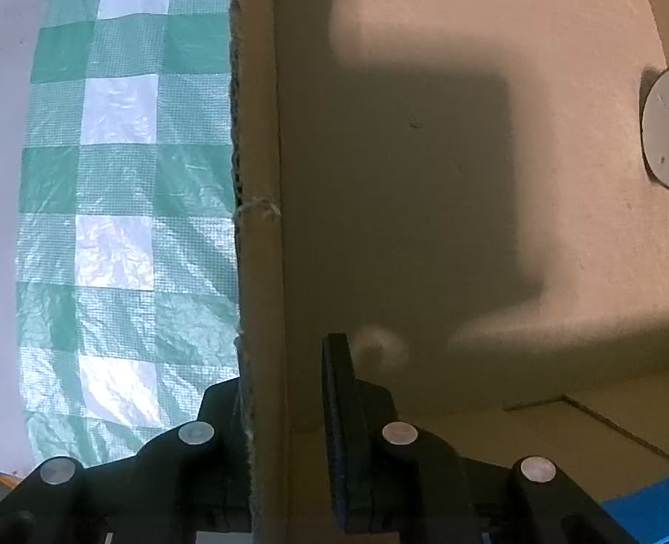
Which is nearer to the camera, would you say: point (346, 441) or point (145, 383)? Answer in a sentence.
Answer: For point (346, 441) versus point (145, 383), closer to the camera is point (346, 441).
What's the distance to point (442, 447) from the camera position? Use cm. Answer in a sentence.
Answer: The camera is separated from point (442, 447) by 8.1 cm.
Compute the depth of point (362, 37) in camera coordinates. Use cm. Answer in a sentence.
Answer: Looking through the camera, point (362, 37) is about 16.9 cm away.
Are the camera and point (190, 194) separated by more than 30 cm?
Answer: no
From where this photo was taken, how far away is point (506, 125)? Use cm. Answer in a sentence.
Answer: The camera is separated from point (506, 125) by 17.8 cm.
